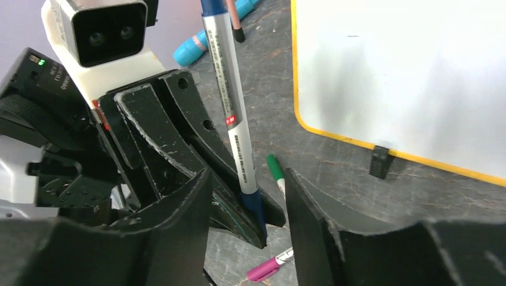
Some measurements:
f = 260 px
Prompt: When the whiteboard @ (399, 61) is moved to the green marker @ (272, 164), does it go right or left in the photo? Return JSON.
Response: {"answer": "left"}

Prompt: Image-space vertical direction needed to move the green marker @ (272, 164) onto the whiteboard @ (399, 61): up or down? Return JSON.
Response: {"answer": "up"}

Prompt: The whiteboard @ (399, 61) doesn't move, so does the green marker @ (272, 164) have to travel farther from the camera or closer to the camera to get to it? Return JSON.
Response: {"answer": "closer"}

